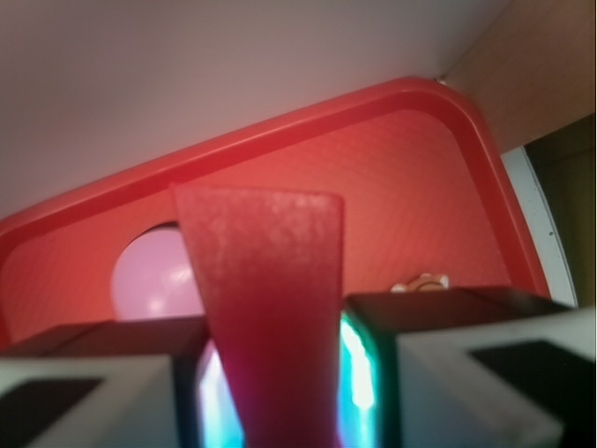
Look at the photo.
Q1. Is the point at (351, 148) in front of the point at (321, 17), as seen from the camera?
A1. No.

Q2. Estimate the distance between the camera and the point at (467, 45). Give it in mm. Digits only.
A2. 196

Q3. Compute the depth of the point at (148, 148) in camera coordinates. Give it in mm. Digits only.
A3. 199

